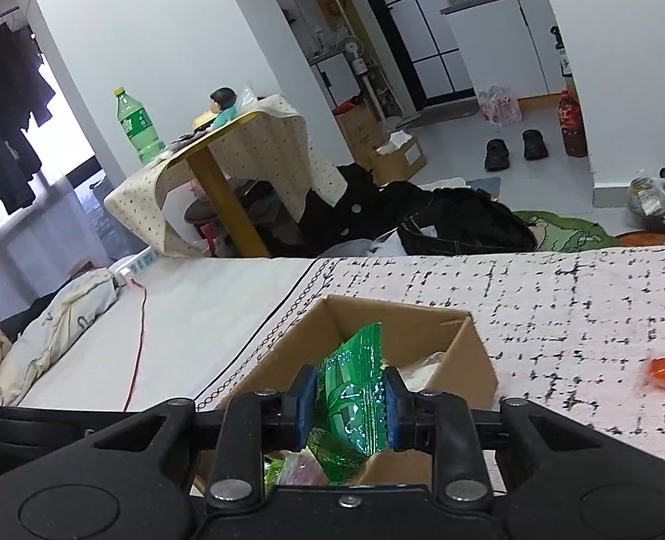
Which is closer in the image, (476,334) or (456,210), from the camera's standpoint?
(476,334)

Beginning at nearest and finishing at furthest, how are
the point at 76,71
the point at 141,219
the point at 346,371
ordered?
the point at 346,371
the point at 141,219
the point at 76,71

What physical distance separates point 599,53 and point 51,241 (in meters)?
3.194

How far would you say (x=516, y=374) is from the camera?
1.013ft

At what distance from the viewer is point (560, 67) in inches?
72.56

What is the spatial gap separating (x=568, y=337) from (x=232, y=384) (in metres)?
0.390

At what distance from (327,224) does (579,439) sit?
58.68 inches

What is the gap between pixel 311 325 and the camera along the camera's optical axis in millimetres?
361

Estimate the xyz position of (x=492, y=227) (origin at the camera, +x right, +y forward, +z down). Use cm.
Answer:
(45.2, 107.1, -12.1)

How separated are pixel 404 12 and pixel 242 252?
8.330 ft

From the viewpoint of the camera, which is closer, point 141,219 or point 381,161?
point 141,219

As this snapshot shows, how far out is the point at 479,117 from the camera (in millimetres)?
2362

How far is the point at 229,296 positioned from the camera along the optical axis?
695 millimetres

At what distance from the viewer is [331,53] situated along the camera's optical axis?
8.716 feet

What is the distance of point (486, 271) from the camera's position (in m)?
0.430

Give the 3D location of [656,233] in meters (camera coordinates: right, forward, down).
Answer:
(0.941, 0.885, -0.114)

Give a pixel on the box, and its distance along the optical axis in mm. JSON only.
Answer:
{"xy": [468, 354], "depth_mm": 255}

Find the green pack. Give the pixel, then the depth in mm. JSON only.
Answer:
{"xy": [347, 397], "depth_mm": 119}

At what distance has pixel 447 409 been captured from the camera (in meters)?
0.086
